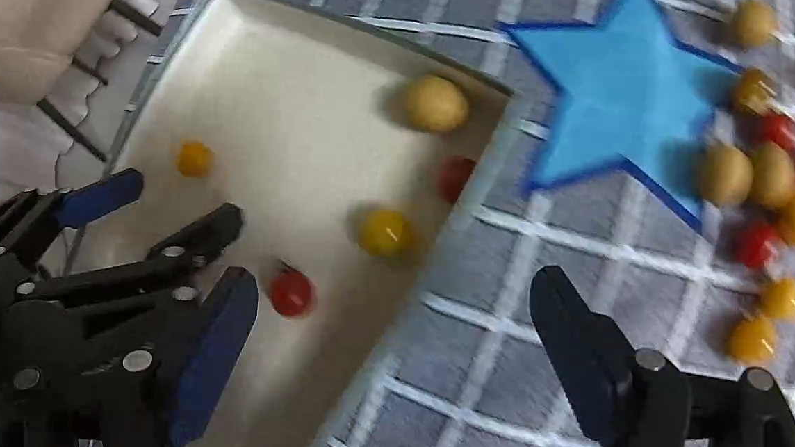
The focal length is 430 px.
If the camera pans left, will the blue star drift toward the middle of the frame?
Answer:
No
Turn this photo 90° to the right: does the yellow tomato near (386, 233) end up below or above the blue star?
Answer:
Above
Swinging the camera left or right: which one points it more at the tray near (278, 77)?
Answer:
Left
